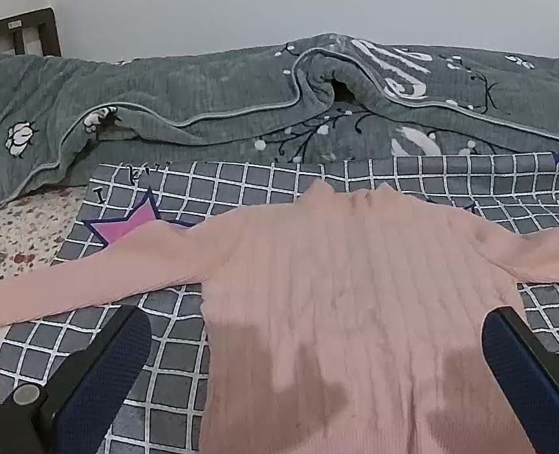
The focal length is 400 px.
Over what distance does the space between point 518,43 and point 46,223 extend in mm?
1144

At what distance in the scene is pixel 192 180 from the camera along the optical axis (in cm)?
61.8

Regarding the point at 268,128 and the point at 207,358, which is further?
the point at 268,128

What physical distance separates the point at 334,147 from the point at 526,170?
33.7cm

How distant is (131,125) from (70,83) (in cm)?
24.6

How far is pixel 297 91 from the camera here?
0.657m

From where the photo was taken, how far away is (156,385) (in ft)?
1.145

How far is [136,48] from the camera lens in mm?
1018

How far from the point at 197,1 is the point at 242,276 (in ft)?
2.679

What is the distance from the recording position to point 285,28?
0.932 meters

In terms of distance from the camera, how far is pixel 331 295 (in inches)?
16.86

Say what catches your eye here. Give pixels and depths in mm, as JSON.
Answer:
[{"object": "pink sweater", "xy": [356, 348], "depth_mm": 366}]

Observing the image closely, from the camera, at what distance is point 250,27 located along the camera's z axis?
0.943 m

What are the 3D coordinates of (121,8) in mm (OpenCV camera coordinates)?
(-470, -610, 954)

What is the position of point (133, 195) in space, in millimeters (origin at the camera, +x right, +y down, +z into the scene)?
(-230, -46, 597)

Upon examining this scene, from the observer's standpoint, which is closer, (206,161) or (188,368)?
(188,368)

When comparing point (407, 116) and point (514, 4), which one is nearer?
point (407, 116)

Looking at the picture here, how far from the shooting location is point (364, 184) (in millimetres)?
633
